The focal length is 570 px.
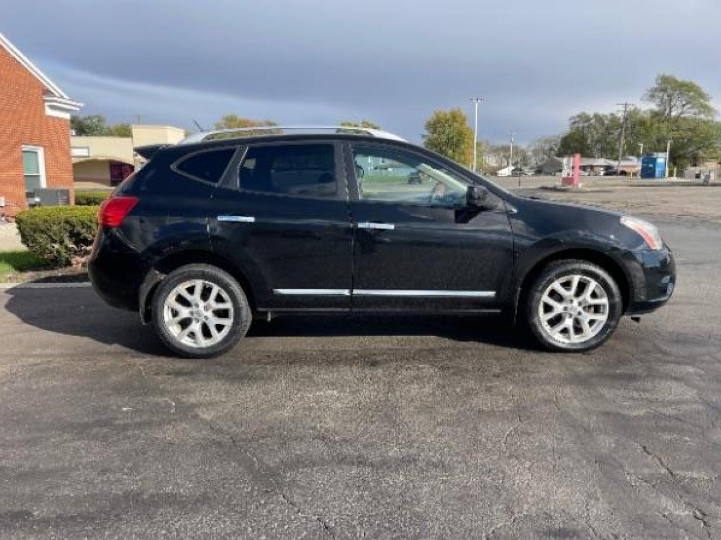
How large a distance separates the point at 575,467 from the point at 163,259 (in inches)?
132

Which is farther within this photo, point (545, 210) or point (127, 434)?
point (545, 210)

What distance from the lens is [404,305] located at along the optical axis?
4.68 meters

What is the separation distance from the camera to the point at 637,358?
468 centimetres

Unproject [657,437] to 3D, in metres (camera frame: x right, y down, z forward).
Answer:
(1.74, 0.98, 3.34)

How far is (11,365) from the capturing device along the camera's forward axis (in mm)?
4602

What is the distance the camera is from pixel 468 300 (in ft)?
15.4

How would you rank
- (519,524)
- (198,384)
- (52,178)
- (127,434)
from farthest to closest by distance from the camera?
(52,178) → (198,384) → (127,434) → (519,524)

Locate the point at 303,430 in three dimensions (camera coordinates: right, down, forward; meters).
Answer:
(-0.35, 0.97, 3.47)

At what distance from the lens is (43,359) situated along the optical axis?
473 cm

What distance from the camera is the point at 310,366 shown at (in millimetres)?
4511

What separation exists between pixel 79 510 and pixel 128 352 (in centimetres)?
235

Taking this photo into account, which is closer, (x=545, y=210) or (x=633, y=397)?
(x=633, y=397)

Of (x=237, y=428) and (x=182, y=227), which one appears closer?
(x=237, y=428)

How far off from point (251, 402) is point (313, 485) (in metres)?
1.11

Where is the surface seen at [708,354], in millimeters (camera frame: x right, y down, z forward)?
(2898, 707, 4745)

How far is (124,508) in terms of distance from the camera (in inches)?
107

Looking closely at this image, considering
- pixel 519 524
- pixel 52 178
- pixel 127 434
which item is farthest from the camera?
pixel 52 178

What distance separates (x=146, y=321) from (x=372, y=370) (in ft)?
6.35

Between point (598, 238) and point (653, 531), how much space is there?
101 inches

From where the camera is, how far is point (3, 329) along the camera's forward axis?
559 centimetres

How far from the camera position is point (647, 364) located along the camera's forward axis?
4.54m

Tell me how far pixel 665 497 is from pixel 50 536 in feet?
9.30
